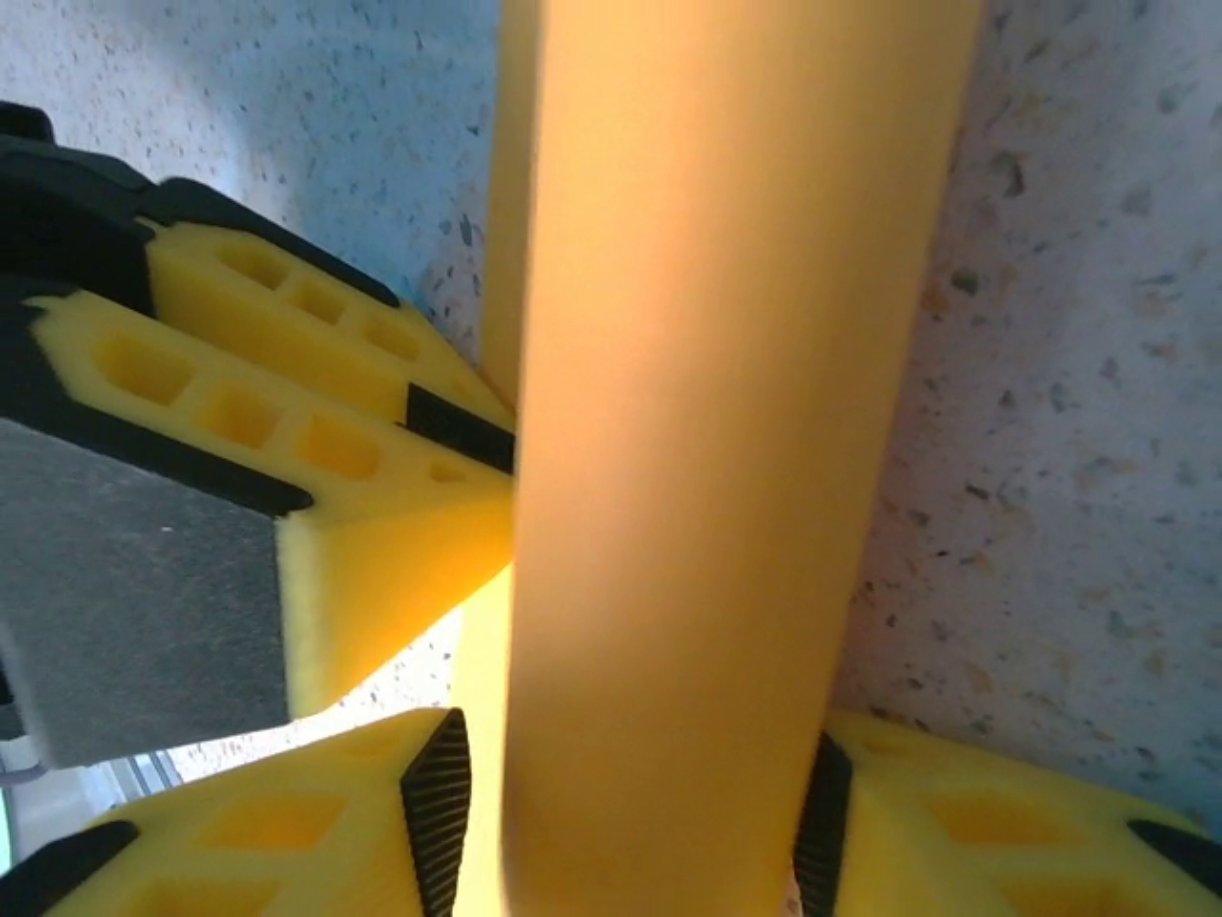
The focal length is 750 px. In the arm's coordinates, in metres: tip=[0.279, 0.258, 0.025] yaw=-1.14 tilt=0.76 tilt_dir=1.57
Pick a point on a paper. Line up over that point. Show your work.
Paper: at (707, 383)
Spot straight below the gripper: (625, 744)
Offset right in the image ~ 0.021 m
Offset up in the image ~ 0.045 m
Image right, in the arm's axes = (cos(yaw), sin(yaw)) = (cos(-1.14), sin(-1.14)) = (0.418, -0.909)
Image up, in the arm's axes = (-sin(yaw), cos(yaw)) = (0.909, 0.418)
Move = offset right * image right + offset up * image up = 0.021 * (0.418, -0.909) + 0.045 * (0.909, 0.418) = (0.050, 0.000) m
New position = tip + move = (0.279, 0.258) + (0.050, 0.000) = (0.329, 0.258) m
Length of the move = sqrt(0.050**2 + 0.000**2) = 0.050 m
Lined up already (within 0.02 m)? 0.050 >= 0.02, so no
